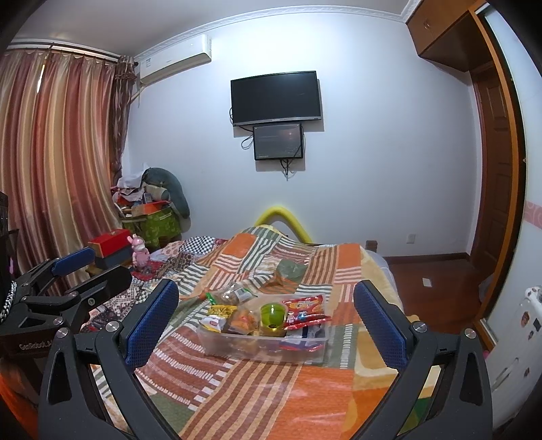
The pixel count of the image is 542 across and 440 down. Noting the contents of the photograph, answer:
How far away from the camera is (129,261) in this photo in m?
1.124

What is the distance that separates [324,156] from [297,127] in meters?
0.318

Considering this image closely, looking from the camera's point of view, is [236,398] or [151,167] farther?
[151,167]

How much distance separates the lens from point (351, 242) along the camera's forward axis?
1.764 m

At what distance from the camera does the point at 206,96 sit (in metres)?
1.629

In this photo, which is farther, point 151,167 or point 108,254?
point 151,167

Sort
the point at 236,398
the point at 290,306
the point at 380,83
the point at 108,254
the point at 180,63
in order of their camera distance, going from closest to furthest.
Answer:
1. the point at 236,398
2. the point at 290,306
3. the point at 108,254
4. the point at 380,83
5. the point at 180,63

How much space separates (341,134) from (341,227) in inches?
31.20

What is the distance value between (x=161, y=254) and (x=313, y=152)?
54.76 inches

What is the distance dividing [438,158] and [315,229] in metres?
1.379

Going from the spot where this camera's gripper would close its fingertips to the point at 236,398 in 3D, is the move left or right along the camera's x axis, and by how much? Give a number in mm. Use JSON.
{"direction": "left", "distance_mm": 48}

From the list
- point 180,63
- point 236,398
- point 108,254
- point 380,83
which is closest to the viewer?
point 236,398

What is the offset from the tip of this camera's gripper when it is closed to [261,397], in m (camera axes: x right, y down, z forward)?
(-0.007, 0.252, 0.133)

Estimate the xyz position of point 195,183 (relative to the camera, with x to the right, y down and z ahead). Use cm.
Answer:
(-66.2, -39.1, 190.1)

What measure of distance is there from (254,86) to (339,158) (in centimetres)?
93.4

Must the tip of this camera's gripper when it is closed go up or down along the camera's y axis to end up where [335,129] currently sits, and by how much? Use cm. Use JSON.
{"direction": "up", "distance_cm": 81.4}

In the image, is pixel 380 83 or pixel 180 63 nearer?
pixel 380 83

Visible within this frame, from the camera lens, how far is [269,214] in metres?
1.812

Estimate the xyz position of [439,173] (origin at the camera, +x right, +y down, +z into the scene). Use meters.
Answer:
(1.593, -0.468, 1.380)

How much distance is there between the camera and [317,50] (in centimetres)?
130.5

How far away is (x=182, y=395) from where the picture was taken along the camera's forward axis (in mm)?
265

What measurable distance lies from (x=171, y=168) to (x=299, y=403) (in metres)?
2.117

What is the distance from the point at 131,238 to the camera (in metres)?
1.134

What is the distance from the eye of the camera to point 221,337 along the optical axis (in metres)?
0.355

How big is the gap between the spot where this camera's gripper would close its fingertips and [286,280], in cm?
66.0

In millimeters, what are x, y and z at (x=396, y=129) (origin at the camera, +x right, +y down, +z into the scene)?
(1113, -807, 1378)

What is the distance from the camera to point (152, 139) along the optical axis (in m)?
1.859
